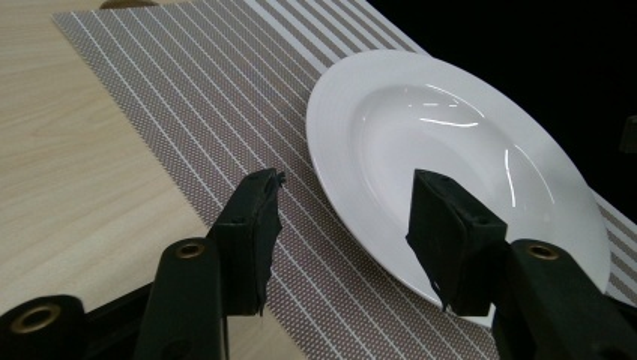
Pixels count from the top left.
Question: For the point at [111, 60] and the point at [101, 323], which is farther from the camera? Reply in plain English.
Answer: Out of the point at [111, 60] and the point at [101, 323], the one further from the camera is the point at [111, 60].

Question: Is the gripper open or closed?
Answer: It's open.

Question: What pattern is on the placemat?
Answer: It has stripes, with thin pale lines across most of it and bolder ones along one side.

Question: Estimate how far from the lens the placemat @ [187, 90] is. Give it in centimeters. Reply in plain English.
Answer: In this image, the depth of the placemat @ [187, 90] is roughly 22.2 cm.

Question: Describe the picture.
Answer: A gripper's two black fingers are in front of a glossy white plate on a striped placemat, which lies on a light wooden table.

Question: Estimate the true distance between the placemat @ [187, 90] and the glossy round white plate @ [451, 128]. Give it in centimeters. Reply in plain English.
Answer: The estimated distance from the glossy round white plate @ [451, 128] to the placemat @ [187, 90] is 20.8 cm.

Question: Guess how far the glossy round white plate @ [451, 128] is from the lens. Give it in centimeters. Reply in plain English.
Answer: Looking through the camera, the glossy round white plate @ [451, 128] is about 27.3 cm away.

